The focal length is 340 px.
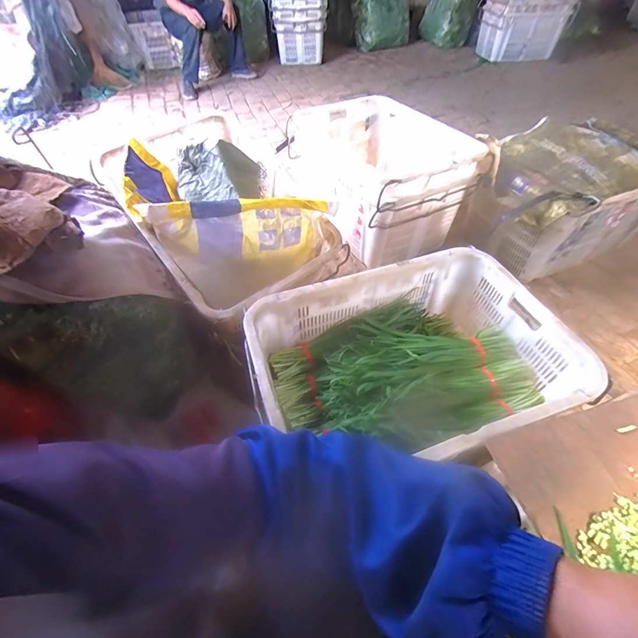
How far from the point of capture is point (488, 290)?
93.1 centimetres

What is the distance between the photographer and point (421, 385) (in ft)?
2.561

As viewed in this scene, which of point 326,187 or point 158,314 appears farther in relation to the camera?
point 326,187

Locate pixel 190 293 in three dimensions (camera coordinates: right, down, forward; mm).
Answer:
(-327, -65, 859)

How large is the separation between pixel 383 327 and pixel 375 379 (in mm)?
173

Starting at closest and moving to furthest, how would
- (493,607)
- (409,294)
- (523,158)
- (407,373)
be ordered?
(493,607) → (407,373) → (409,294) → (523,158)

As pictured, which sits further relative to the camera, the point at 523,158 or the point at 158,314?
the point at 523,158

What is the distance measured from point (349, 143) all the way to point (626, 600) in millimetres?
1694

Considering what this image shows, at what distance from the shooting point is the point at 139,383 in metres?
0.884

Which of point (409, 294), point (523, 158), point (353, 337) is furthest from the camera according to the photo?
point (523, 158)

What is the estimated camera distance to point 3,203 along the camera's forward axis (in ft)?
1.973

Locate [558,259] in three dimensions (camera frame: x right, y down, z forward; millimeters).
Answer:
(900, -225, 1263)

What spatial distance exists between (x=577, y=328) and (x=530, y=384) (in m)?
0.532

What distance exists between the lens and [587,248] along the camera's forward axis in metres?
1.307

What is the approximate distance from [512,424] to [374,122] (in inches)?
56.91

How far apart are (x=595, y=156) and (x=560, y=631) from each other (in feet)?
4.871

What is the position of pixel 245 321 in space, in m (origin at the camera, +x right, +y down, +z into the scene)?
(-0.165, 0.006, 0.752)

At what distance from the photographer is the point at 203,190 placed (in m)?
1.006

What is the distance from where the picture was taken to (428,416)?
76.6 centimetres

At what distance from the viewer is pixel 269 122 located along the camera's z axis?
2.395 m

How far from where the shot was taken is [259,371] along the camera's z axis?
688 mm

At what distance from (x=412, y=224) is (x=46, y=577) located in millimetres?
1276

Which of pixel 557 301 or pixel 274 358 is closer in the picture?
pixel 274 358
